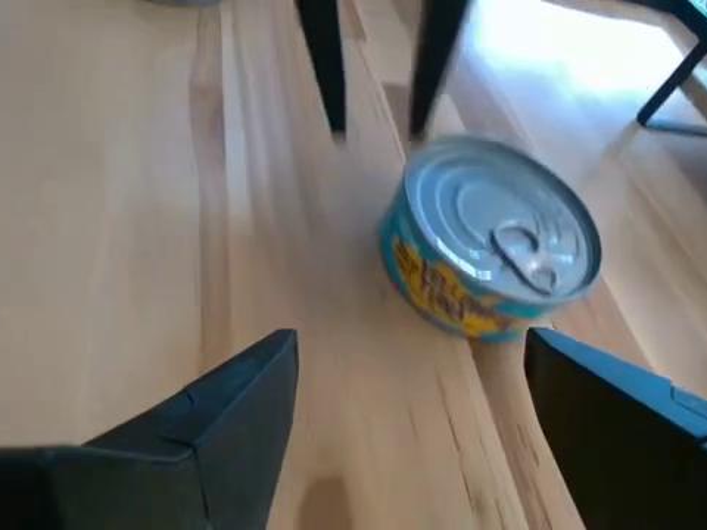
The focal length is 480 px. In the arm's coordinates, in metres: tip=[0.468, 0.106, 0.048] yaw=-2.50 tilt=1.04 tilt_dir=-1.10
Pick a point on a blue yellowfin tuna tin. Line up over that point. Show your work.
Blue yellowfin tuna tin: at (489, 236)
Spot straight below the gripper: (358, 429)
Error right in the picture ≈ 0.039 m
Error up in the picture ≈ 0.063 m
Picture right, in the arm's axes = (cos(yaw), sin(yaw)) = (cos(-2.50), sin(-2.50)) = (-0.801, -0.598)
Picture up, in the arm's axes = (-sin(yaw), cos(yaw)) = (0.598, -0.801)
Move = error right × picture right + error up × picture up = 0.039 × (-0.801, -0.598) + 0.063 × (0.598, -0.801) = (0.006, -0.074) m
Target = tip + move = (0.468, 0.106) + (0.006, -0.074) = (0.474, 0.032) m
Length of the move = √(0.006² + (-0.074)²) = 0.074 m
Lined up before moving (within 0.02 m)? 0.074 ≥ 0.02, so no
